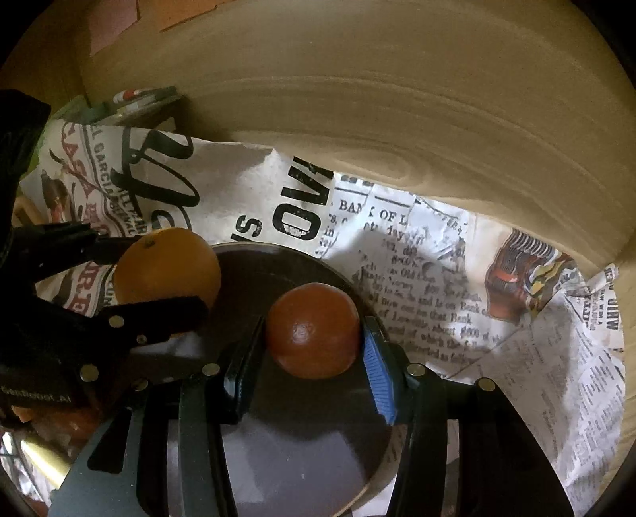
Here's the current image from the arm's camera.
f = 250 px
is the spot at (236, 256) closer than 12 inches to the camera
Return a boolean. True
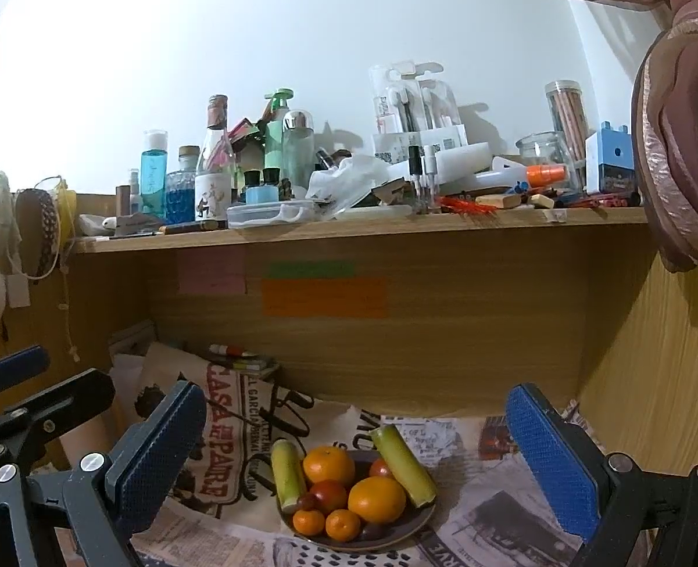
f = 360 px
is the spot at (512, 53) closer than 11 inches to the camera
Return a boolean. False
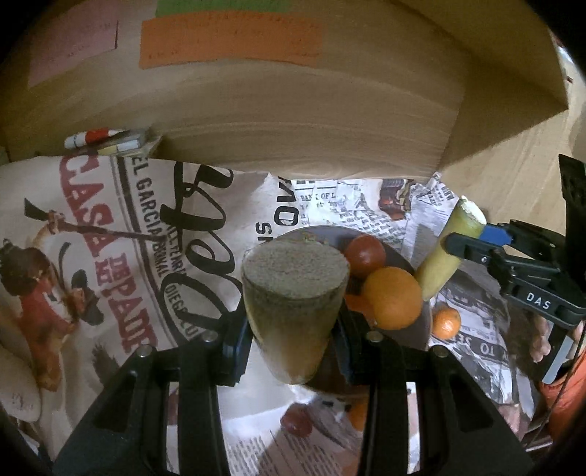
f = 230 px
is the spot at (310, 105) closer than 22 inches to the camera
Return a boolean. True
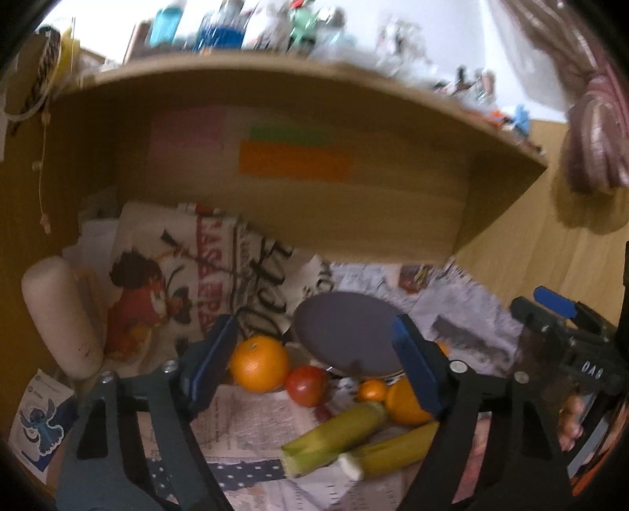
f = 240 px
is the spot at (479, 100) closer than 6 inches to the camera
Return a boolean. False
